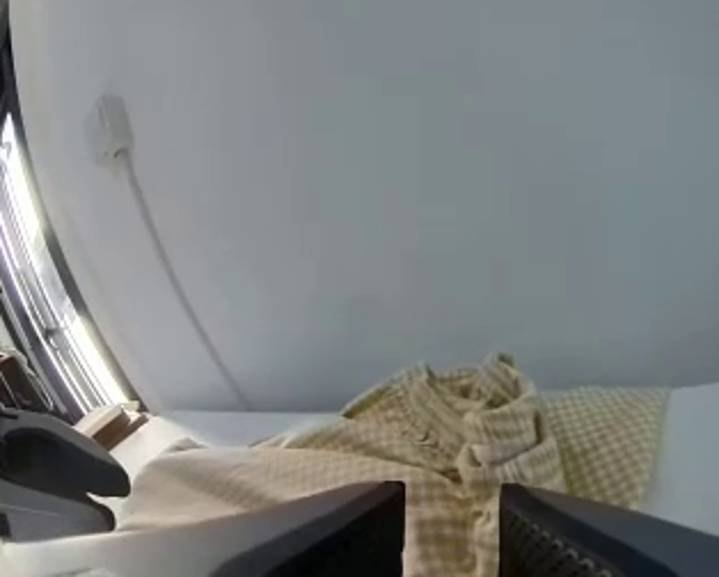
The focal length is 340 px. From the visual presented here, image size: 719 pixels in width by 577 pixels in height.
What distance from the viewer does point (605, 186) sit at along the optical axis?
0.236 meters

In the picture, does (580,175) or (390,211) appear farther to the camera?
(390,211)

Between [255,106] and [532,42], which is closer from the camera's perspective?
[532,42]

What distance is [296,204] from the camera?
396mm

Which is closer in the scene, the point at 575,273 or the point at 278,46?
the point at 575,273

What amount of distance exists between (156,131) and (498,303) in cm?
52.7

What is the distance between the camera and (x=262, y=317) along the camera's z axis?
491 millimetres

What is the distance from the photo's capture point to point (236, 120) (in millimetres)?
402

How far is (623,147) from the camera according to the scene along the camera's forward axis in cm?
21.9

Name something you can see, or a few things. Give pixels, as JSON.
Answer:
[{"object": "checkered shirt", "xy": [456, 422]}]

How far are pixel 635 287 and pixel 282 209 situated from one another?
0.379 meters

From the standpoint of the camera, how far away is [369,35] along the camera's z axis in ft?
0.973

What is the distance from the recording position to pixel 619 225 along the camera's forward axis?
0.238 m

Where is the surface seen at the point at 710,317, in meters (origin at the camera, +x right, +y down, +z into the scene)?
(0.314, 0.020, 0.211)

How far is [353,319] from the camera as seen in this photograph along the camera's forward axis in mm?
406

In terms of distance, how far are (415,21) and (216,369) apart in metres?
0.579

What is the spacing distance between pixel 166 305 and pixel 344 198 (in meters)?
0.433

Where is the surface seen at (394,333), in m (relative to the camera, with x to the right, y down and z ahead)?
(0.038, 0.049, 0.383)
